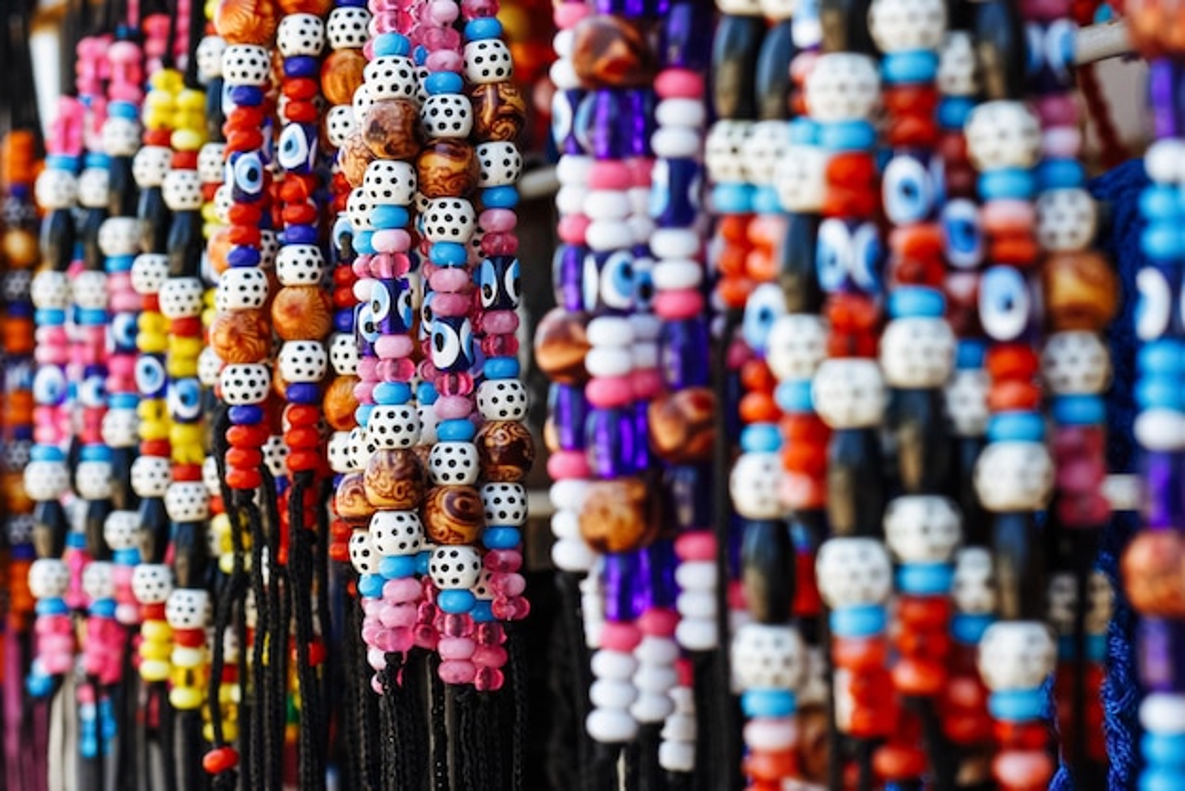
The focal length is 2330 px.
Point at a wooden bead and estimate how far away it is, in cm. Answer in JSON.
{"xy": [612, 52], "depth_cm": 34.2}
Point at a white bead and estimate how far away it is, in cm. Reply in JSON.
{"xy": [1013, 475], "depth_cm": 31.2}
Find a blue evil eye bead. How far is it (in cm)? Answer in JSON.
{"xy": [1004, 303], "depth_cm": 31.6}
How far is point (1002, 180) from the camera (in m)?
0.315
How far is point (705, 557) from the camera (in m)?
0.340
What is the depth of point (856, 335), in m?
0.320
